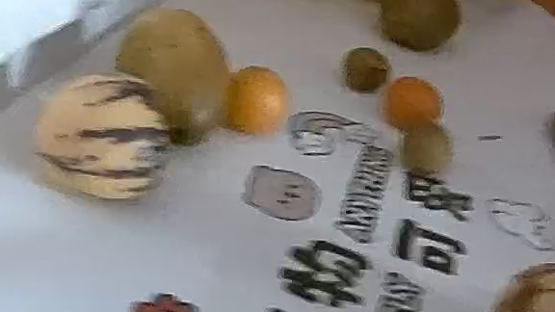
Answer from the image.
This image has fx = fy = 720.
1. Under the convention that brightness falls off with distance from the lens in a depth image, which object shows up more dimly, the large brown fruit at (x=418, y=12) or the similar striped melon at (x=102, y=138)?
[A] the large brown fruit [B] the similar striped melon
A
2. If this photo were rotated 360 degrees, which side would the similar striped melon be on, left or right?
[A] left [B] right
A
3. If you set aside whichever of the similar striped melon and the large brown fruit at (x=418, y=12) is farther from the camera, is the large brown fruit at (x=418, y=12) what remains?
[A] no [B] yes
A
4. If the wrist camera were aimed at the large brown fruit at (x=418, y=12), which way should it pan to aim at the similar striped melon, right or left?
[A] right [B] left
B
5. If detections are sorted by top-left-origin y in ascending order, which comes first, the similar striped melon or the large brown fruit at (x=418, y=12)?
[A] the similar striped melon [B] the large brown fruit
B
